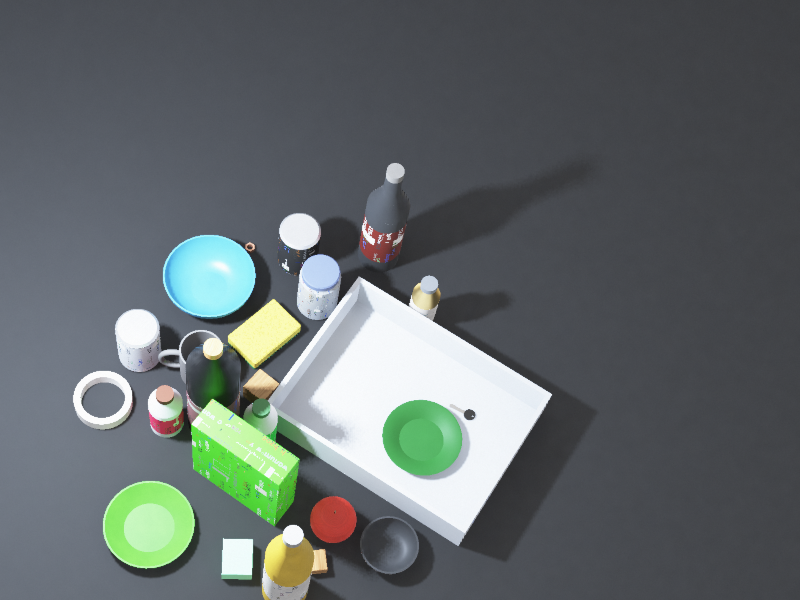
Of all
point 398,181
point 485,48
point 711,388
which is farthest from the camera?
point 485,48

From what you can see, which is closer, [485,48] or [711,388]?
[711,388]

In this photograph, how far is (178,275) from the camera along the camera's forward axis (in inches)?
104.71

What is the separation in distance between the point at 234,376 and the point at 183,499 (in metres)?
0.27

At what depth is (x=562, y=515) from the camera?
2558 millimetres

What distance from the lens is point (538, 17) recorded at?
9.913 ft

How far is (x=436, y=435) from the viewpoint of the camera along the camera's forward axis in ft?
8.49

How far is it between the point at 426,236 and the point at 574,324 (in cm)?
32.1

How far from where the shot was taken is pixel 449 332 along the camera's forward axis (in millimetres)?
2604

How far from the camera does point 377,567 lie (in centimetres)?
246.8

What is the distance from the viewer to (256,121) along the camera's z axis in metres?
2.84

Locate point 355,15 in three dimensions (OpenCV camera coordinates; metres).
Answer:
(-0.089, -0.572, 2.973)

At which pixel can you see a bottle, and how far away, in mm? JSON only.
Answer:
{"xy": [384, 223], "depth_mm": 2559}

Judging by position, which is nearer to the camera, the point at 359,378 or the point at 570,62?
the point at 359,378

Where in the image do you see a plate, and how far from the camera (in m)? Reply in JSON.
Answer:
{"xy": [148, 524], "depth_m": 2.466}

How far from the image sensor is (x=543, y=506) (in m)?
2.56

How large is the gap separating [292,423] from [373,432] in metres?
0.16

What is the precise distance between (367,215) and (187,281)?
1.170ft

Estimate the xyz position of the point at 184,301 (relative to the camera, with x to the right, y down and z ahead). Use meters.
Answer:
(-0.385, 0.003, 2.643)
